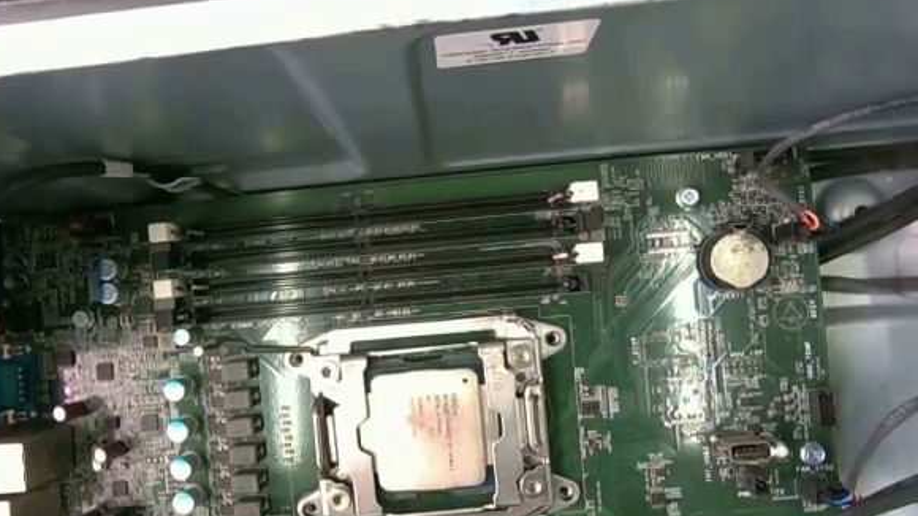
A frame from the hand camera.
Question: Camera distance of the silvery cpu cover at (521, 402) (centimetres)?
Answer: 22 cm

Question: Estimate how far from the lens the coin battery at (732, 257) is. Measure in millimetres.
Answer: 217 mm

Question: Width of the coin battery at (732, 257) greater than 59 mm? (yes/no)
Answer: No

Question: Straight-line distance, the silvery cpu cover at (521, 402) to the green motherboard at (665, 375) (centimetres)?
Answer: 5 cm

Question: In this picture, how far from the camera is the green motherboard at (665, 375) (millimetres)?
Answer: 224 mm

